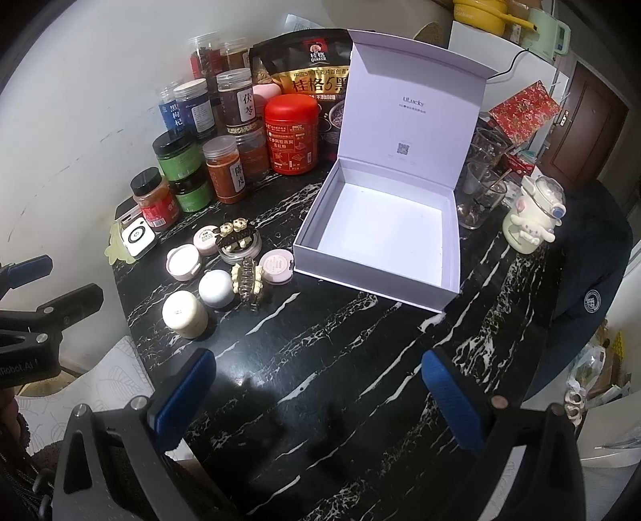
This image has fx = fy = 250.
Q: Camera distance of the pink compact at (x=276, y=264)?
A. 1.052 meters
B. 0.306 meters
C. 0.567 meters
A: B. 0.306 meters
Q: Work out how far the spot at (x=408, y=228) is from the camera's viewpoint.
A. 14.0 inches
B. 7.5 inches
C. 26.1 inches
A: A. 14.0 inches
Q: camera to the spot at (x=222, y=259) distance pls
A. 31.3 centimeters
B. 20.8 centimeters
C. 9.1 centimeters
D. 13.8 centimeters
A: A. 31.3 centimeters
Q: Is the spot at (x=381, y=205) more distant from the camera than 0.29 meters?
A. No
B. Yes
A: B. Yes
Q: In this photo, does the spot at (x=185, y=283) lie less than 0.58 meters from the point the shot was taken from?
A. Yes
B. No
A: A. Yes
